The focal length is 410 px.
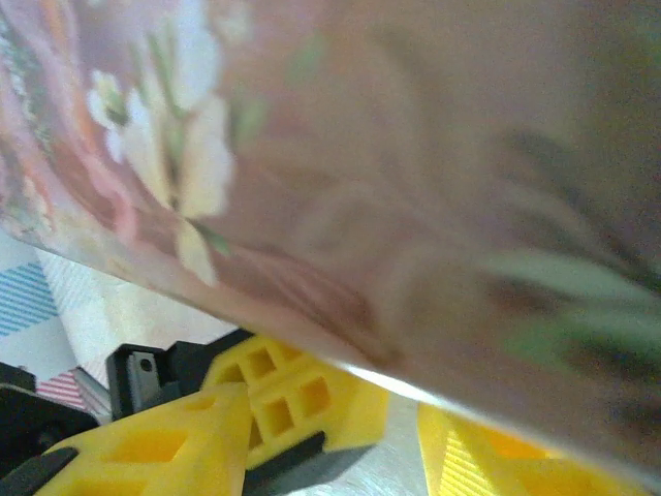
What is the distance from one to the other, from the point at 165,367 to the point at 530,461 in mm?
149

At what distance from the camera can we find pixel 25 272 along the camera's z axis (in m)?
0.56

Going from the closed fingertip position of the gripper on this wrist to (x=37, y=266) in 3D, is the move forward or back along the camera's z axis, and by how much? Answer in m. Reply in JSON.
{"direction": "forward", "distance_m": 0.482}

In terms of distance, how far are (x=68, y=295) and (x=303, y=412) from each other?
0.46m

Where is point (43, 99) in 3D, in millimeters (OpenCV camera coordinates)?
(-51, -27, 72)

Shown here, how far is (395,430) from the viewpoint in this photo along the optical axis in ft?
0.55

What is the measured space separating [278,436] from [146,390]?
2.52 inches

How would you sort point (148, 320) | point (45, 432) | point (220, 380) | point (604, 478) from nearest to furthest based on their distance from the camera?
point (604, 478), point (45, 432), point (220, 380), point (148, 320)

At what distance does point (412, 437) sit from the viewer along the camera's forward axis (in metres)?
0.16

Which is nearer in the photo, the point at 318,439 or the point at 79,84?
the point at 79,84

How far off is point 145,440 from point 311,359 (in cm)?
6.6

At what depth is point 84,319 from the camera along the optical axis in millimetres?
459

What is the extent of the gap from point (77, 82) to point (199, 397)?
61 millimetres

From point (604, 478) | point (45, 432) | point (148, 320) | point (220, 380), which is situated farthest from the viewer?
point (148, 320)

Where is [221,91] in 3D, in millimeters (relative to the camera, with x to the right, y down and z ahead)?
(-11, -17, 43)

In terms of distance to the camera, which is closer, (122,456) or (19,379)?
(122,456)

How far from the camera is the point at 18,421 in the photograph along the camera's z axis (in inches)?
3.76

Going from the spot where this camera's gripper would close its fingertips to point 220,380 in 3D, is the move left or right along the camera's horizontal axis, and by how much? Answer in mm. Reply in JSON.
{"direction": "left", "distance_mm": 36}

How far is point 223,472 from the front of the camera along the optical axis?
0.237 feet

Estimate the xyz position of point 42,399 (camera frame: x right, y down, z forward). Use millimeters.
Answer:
(-74, 39, 105)

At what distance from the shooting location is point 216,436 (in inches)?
2.69

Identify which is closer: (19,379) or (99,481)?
(99,481)

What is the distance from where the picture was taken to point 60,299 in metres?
0.51

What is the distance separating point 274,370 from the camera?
132mm

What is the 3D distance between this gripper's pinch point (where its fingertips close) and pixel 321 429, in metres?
0.03

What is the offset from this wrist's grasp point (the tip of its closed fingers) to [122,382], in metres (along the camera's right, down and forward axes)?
(-0.080, 0.016, 0.062)

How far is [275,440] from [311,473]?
19 mm
